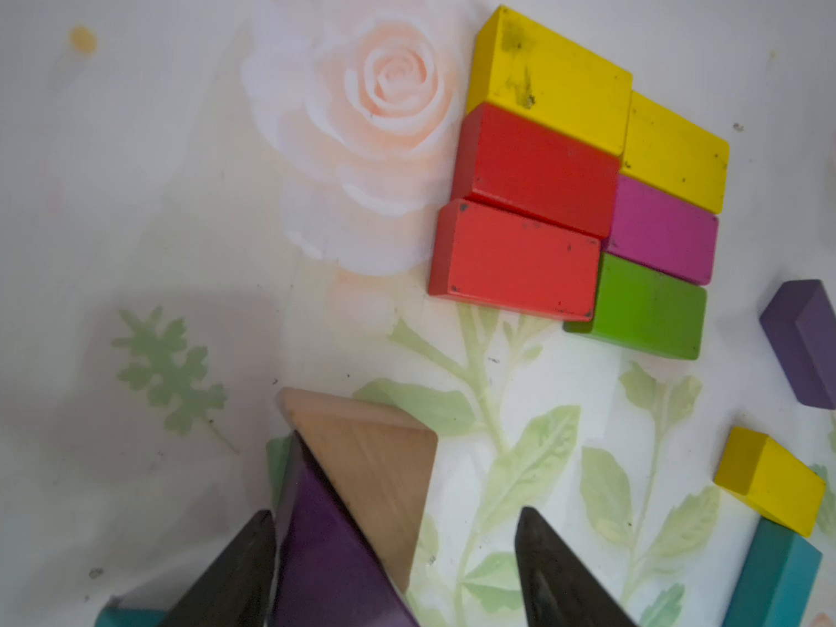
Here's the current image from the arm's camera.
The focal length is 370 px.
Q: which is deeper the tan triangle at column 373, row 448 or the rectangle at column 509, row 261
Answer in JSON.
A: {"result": "rectangle"}
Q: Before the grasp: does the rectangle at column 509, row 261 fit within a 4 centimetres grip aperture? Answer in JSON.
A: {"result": true}
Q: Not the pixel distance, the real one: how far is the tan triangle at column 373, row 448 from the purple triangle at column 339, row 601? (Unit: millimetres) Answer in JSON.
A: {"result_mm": 36}
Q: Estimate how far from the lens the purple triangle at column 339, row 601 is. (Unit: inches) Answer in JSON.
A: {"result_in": 3.7}
